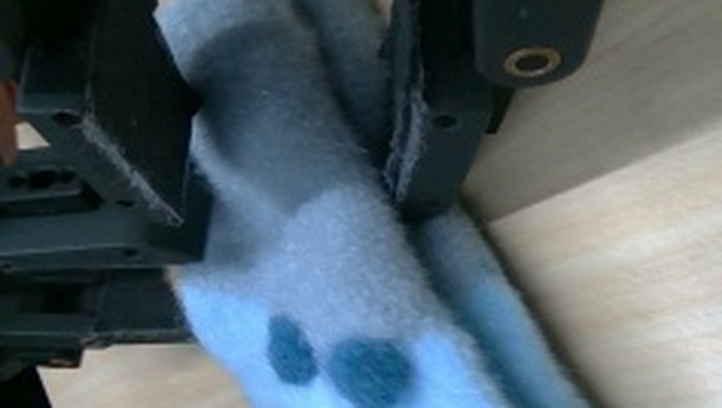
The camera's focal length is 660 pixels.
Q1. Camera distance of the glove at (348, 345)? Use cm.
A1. ~8.8 cm

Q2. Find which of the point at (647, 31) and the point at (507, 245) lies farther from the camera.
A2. The point at (507, 245)

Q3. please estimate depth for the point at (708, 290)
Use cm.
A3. ~8.4 cm

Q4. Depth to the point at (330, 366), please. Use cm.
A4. ~9.2 cm

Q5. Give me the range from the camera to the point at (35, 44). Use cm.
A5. ~6.6 cm

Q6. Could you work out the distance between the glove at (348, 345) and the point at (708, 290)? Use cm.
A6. ~4.6 cm

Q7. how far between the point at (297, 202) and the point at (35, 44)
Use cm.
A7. ~3.9 cm

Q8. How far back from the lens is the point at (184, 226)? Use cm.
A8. ~10.3 cm

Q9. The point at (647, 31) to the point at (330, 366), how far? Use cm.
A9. ~6.0 cm

